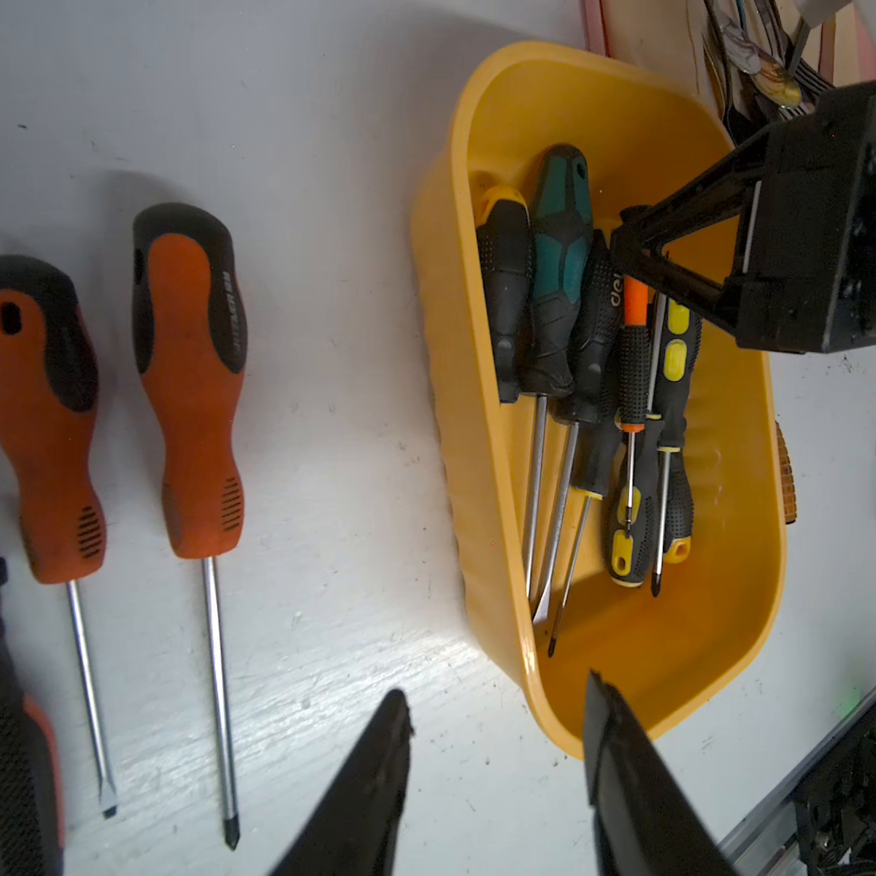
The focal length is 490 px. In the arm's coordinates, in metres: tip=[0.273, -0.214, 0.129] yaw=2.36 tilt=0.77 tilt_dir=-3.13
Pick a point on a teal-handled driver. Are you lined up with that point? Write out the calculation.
Teal-handled driver: pixel (560, 250)
Where the gripper would land if lowered vertically: (332, 582)
Offset right in the image ≈ 0.085 m
Offset up in the image ≈ 0.129 m
Image right, in the arm's axes = (cos(yaw), sin(yaw)) = (cos(2.36), sin(2.36)) = (-0.710, 0.704)
Image up, in the arm's axes = (-sin(yaw), cos(yaw)) = (-0.704, -0.710)
Move = offset right × image right + offset up × image up = 0.085 × (-0.710, 0.704) + 0.129 × (-0.704, -0.710) = (-0.151, -0.032) m
New position = tip + move = (0.273, -0.214) + (-0.151, -0.032) = (0.122, -0.246) m
Distance to move = √((-0.151)² + (-0.032)²) = 0.154 m
Lined up (within 0.02 m)? 0.154 ≥ 0.02, so no
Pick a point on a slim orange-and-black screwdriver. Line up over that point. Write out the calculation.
Slim orange-and-black screwdriver: pixel (635, 334)
Where the gripper would land if lowered vertically: (332, 582)
Offset right in the image ≈ 0.128 m
Offset up in the image ≈ 0.099 m
Image right, in the arm's axes = (cos(yaw), sin(yaw)) = (cos(2.36), sin(2.36)) = (-0.710, 0.704)
Image up, in the arm's axes = (-sin(yaw), cos(yaw)) = (-0.704, -0.710)
Move = offset right × image right + offset up × image up = 0.128 × (-0.710, 0.704) + 0.099 × (-0.704, -0.710) = (-0.161, 0.020) m
New position = tip + move = (0.273, -0.214) + (-0.161, 0.020) = (0.112, -0.194) m
Distance to move = √((-0.161)² + 0.020²) = 0.162 m
Lined up before the move (within 0.02 m)? 0.162 ≥ 0.02, so no
